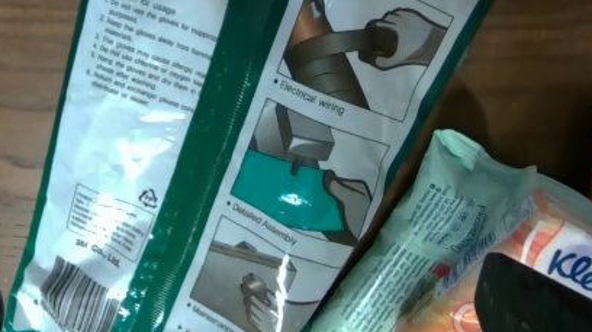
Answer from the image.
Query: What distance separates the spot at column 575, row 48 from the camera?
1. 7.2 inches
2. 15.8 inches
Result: 1
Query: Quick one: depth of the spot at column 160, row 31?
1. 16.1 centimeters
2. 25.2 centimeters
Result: 1
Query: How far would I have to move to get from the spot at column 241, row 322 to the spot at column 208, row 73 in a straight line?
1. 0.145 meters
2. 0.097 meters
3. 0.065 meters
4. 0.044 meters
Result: 2
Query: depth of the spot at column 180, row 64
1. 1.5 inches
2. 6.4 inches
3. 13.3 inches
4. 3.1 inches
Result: 2
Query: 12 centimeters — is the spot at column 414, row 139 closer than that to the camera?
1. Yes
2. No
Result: 2
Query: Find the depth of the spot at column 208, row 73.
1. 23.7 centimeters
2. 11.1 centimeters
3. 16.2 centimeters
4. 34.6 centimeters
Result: 3
